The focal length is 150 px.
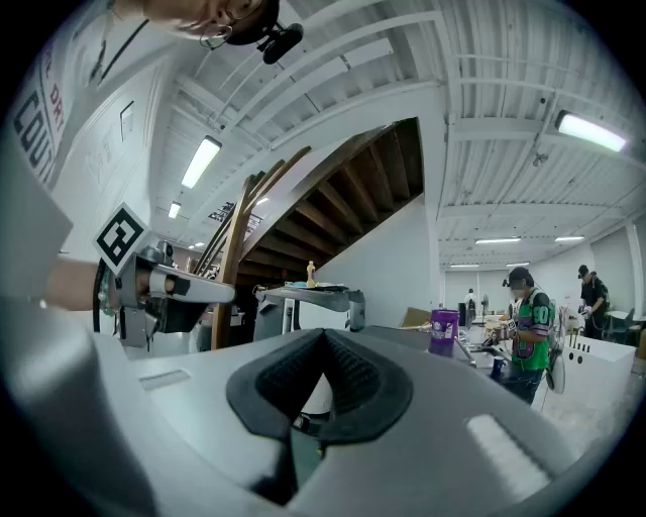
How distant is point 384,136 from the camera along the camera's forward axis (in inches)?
42.92

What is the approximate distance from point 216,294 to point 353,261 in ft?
7.036

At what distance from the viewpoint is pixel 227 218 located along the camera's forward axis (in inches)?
73.53

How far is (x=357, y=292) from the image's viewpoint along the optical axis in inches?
68.49

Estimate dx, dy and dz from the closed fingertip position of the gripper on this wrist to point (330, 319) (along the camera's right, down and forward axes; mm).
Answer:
(38, 362, 817)

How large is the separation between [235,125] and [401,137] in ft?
5.084

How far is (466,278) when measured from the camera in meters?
4.448

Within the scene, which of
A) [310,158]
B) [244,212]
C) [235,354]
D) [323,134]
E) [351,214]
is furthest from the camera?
[351,214]

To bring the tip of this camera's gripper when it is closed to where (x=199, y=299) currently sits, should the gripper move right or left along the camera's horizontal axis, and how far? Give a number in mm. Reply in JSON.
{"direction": "left", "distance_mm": 126}

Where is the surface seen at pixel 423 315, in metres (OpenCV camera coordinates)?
(0.993, 0.623, 1.335)

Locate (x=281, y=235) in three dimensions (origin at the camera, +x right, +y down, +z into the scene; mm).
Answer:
(-515, -215, 1712)

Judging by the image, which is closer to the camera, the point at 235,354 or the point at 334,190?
the point at 235,354

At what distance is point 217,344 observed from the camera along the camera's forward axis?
4.100 ft

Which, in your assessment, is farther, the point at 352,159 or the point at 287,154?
the point at 287,154

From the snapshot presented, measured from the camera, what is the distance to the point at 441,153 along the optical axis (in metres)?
1.087

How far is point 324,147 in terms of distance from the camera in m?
1.271

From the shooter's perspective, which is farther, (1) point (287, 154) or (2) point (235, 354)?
(1) point (287, 154)

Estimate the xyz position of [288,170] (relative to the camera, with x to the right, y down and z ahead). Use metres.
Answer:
(-0.377, -0.848, 1.398)

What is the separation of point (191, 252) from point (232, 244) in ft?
18.845

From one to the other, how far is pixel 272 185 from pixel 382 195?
50.35 inches

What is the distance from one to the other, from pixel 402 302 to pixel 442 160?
168.1 centimetres

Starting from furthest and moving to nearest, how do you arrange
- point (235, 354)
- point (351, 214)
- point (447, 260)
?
point (447, 260)
point (351, 214)
point (235, 354)

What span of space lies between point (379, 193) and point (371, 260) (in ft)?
2.947

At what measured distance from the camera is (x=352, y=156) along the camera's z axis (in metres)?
1.083

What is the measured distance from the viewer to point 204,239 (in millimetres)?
4497

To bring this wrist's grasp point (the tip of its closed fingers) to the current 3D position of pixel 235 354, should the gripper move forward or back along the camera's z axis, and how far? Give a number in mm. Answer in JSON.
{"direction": "back", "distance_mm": 42}

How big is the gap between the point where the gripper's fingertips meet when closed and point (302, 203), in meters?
1.400
